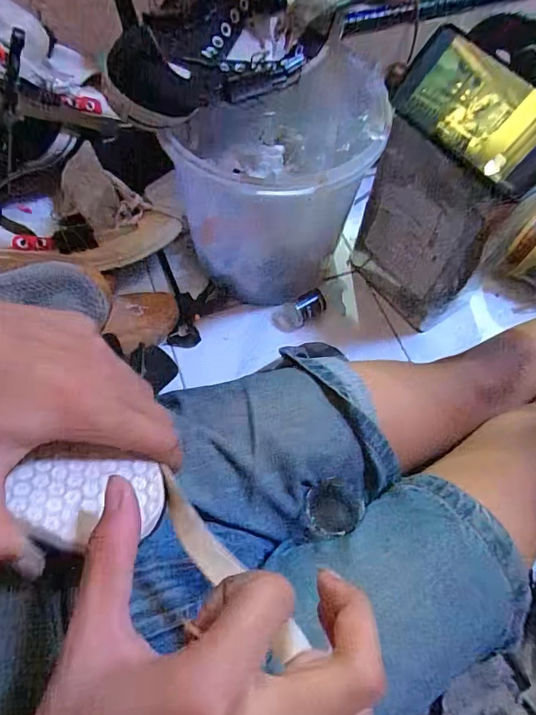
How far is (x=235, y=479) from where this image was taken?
36.0cm

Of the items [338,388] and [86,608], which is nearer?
[86,608]

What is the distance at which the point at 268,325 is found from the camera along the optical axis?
0.630 meters

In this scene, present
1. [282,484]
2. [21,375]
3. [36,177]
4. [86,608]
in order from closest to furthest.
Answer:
[86,608] < [21,375] < [282,484] < [36,177]

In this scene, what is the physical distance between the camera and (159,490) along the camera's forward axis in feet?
0.761

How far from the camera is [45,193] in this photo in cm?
70.2

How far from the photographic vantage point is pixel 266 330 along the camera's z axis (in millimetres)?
628

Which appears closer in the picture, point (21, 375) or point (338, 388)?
point (21, 375)

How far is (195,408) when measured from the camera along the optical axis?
15.60 inches

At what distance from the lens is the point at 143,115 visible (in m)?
0.430

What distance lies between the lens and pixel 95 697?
0.141m

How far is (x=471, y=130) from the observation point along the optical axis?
43.8cm

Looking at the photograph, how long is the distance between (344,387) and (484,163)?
24.4 centimetres

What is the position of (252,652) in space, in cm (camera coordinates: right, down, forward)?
(-0.6, 10.3, 14.8)

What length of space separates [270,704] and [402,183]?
51.8 centimetres

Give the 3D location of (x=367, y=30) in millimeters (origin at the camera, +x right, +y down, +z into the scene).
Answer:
(147, -482, 713)

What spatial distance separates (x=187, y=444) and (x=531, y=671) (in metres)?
0.391

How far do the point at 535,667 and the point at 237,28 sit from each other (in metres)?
0.704

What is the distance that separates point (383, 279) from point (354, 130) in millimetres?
216

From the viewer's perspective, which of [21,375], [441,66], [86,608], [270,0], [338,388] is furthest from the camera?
[270,0]

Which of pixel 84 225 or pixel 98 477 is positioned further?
pixel 84 225

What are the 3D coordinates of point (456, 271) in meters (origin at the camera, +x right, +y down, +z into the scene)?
(0.220, -0.098, 0.538)

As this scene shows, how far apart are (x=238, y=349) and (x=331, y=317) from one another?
0.450 feet
